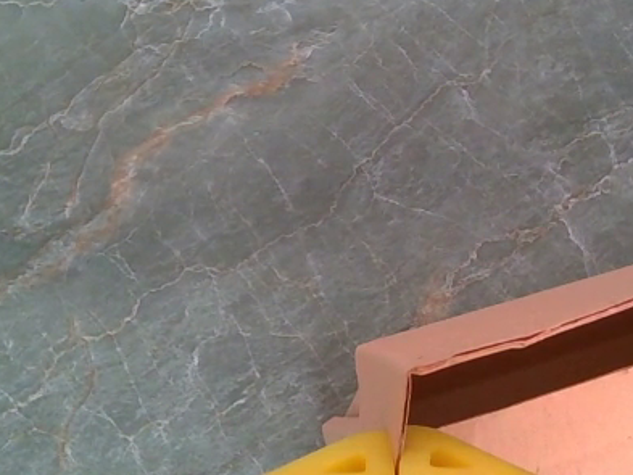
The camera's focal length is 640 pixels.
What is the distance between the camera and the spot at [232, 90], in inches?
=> Roughly 9.1in from the viewpoint.
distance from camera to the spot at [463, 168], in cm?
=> The spot at [463, 168] sits about 23.1cm away.
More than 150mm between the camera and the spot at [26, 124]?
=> yes
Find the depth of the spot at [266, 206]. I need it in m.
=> 0.222m or so.
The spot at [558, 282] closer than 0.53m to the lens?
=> yes
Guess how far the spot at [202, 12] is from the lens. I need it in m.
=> Somewhere near 0.236m.
